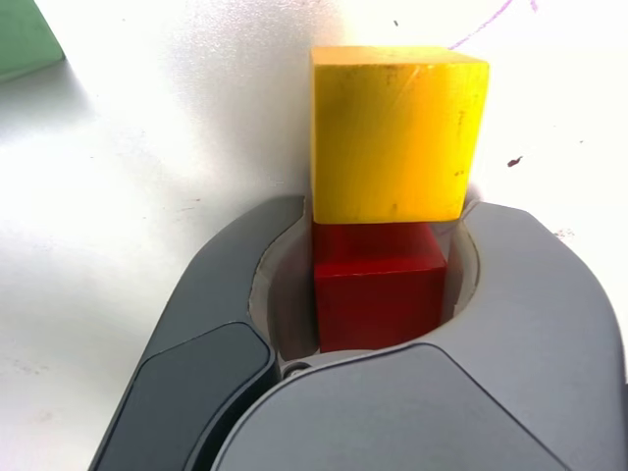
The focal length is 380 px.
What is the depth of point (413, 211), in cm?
9.6
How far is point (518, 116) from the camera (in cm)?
12.9
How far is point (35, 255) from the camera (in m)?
0.150
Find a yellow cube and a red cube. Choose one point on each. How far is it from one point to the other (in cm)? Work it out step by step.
Yellow cube: at (397, 110), depth ≈ 8.4 cm
Red cube: at (378, 272), depth ≈ 10.5 cm
Offset across the image ≈ 3.8 cm
Depth offset = 10.5 − 8.4 = 2.1 cm
Distance = √(offset across the image² + depth offset²) = √(3.8² + 2.1²) = 4.3 cm
